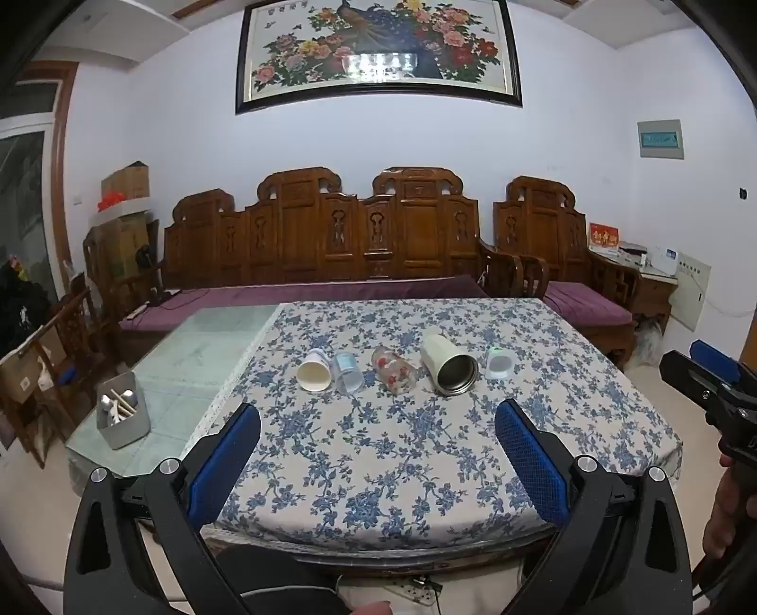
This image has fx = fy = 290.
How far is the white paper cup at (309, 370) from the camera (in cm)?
58.9
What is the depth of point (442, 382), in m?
0.551
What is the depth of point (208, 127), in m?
1.395
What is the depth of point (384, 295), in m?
1.380
